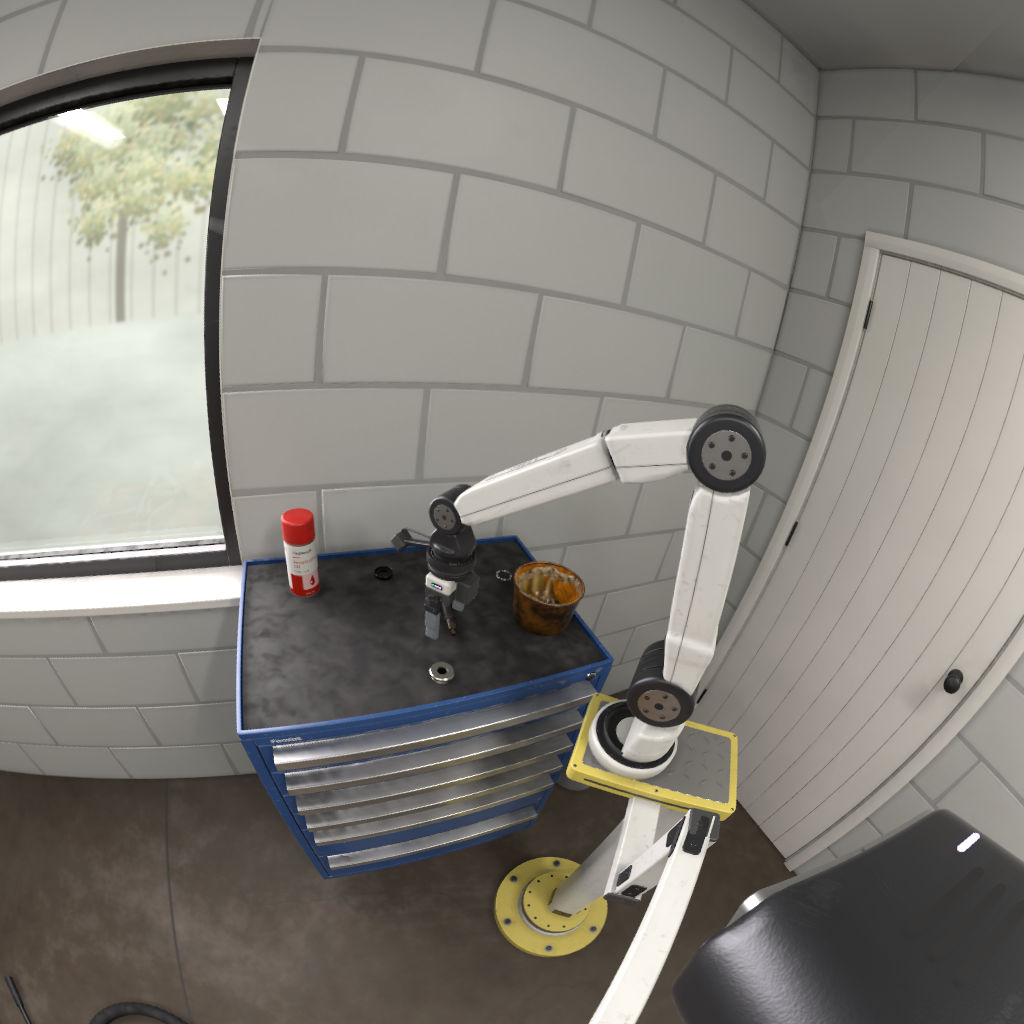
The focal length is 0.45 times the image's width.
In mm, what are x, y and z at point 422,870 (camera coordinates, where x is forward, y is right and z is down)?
(1131, -288, 1154)

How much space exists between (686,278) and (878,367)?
2.047 ft

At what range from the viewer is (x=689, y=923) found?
1.004m

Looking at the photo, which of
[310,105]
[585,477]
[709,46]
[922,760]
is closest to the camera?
[585,477]

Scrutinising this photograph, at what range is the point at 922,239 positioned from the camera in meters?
0.722

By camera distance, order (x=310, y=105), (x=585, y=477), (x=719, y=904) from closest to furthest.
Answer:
(x=585, y=477)
(x=310, y=105)
(x=719, y=904)

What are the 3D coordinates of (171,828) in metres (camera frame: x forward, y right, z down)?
(0.975, -1.161, 1.079)

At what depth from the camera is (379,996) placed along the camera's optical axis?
2.350 feet

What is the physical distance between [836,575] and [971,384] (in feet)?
2.316

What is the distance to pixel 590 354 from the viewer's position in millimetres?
1028

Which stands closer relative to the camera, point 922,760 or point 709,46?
point 709,46

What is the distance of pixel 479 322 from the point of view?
2.898 ft

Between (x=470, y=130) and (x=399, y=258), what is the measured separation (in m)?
0.302

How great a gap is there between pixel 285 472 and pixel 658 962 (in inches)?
38.36

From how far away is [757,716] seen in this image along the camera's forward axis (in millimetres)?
1414

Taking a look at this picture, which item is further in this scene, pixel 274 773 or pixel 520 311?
pixel 520 311

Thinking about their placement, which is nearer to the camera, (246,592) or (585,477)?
(585,477)

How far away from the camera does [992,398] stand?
65.4 cm

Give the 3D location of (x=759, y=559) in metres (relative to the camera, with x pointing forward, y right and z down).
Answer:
(1.427, 0.864, 0.166)

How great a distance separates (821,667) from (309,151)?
74.12 inches

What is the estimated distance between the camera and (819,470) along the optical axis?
3.915 ft

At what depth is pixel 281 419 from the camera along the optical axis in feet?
2.663

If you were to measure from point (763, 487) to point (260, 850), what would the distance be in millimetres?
2091
